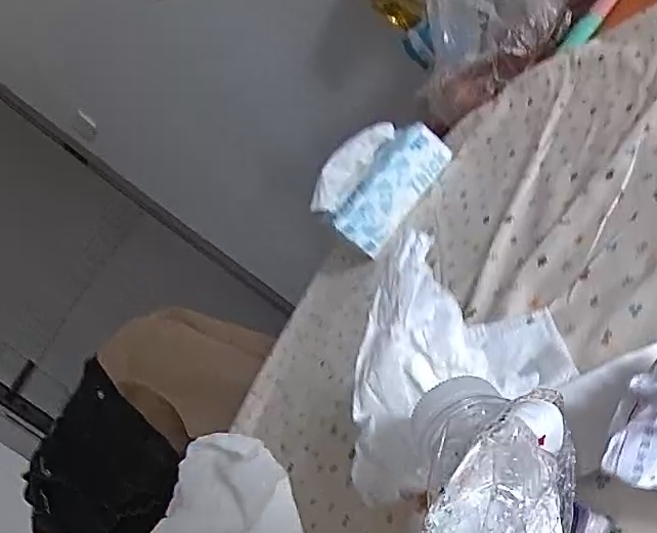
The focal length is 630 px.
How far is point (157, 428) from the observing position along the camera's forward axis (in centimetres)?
85.7

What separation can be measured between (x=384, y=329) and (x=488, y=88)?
19.34 inches

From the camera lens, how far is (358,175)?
2.166ft

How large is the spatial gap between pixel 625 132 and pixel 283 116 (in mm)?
1214

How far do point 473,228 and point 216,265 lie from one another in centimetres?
171.4

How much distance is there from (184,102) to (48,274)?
65.5cm

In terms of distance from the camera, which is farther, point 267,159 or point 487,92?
point 267,159

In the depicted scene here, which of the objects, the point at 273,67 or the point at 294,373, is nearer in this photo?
the point at 294,373

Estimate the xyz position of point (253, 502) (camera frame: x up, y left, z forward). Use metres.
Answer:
(-0.060, 0.021, 0.156)

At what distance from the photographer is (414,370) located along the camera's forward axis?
24.6cm

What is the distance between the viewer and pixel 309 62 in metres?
1.372

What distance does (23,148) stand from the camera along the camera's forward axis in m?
1.864

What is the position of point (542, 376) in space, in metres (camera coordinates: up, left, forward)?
(-0.045, -0.089, 0.247)

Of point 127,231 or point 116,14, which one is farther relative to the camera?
point 127,231

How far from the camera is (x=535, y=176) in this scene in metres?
0.457

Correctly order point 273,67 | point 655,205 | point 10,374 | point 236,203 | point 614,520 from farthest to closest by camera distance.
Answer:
point 236,203 > point 10,374 > point 273,67 > point 655,205 > point 614,520

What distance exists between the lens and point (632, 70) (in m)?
0.451

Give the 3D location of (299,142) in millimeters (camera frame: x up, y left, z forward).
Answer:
(313, 80, 1575)

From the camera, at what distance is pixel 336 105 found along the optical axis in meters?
1.435

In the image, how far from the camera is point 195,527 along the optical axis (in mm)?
154

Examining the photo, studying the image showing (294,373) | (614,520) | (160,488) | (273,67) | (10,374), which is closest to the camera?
(614,520)

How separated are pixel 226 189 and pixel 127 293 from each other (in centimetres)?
44.8

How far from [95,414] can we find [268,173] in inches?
38.64
